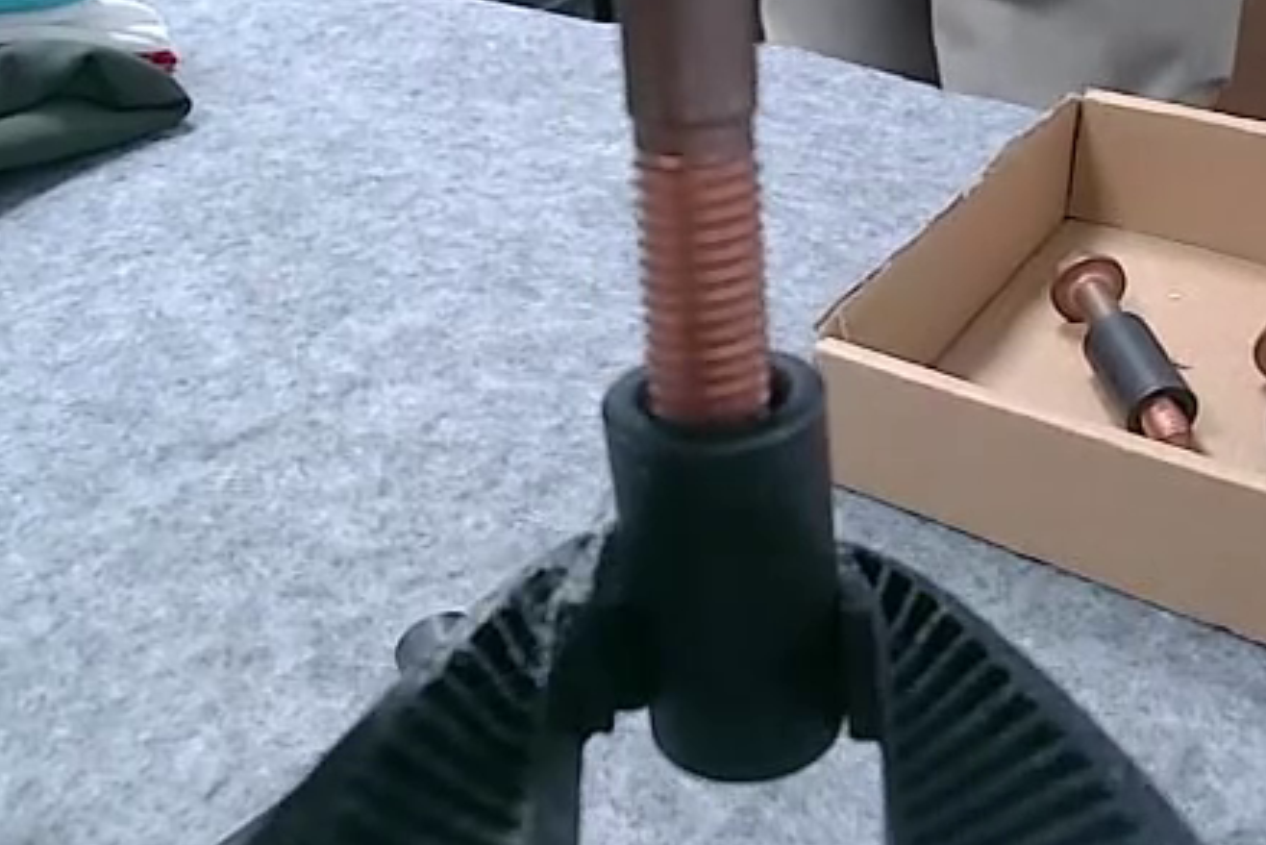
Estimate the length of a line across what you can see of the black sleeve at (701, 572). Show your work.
Actual span ~ 2.2 cm
Endpoints: (602, 581), (837, 562)
Span in the image = sqrt((837 - 602)**2 + (581 - 562)**2) = 236 px
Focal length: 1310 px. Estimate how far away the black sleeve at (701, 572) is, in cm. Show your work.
Distance from the camera = focal length * actual span / span in the image = 1310 * 2.2 / 236 = 12.2 cm
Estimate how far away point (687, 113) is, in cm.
9.5
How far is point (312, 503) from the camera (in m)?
0.311
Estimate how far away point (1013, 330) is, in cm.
35.2
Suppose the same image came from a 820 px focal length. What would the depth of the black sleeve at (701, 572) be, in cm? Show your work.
Distance from the camera = focal length * actual span / span in the image = 820 * 2.2 / 236 = 7.6 cm
